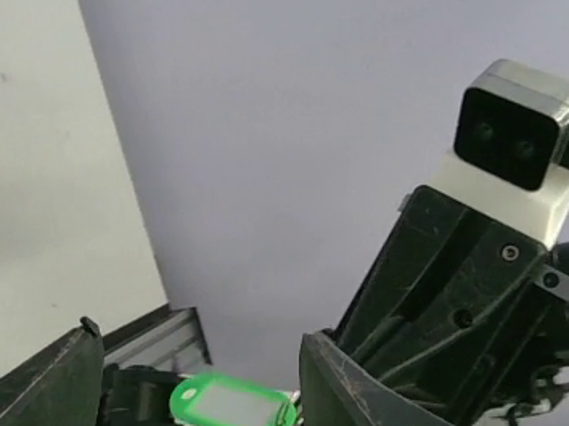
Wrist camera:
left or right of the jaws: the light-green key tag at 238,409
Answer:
right
